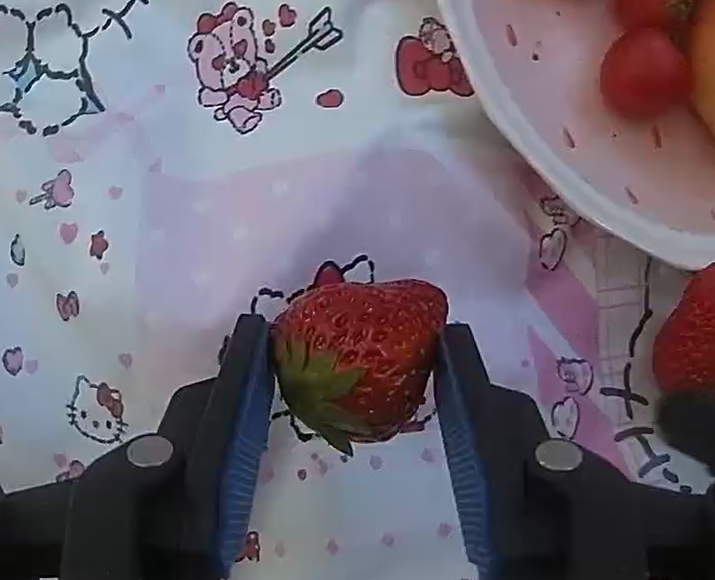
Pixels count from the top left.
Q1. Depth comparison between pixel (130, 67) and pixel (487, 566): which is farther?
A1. pixel (130, 67)

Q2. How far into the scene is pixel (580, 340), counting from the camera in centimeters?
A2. 19.0 cm

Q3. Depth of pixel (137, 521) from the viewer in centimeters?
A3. 7.0 cm

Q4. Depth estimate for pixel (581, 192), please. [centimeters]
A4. 17.1 cm

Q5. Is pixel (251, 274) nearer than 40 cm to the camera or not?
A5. yes

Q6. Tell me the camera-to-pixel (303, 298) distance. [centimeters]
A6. 11.8 cm

